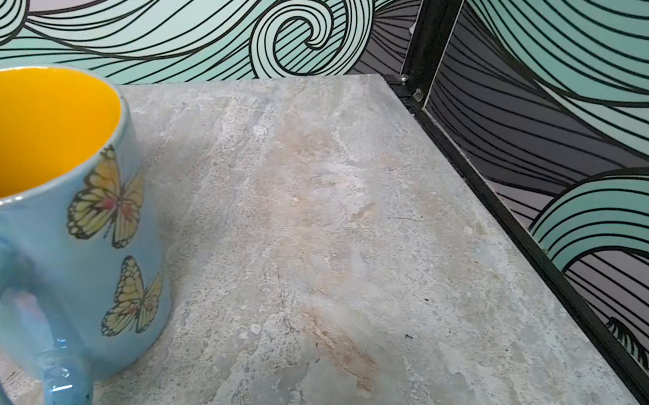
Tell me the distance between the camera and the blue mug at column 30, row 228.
~9.5 cm

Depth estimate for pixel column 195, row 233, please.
~24.2 cm

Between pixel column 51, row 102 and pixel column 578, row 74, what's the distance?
~36.2 cm

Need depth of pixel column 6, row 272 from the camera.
~9.1 cm

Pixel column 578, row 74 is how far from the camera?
~32.6 cm

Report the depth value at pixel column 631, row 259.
~29.5 cm

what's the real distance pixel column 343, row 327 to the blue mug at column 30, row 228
~16.3 cm

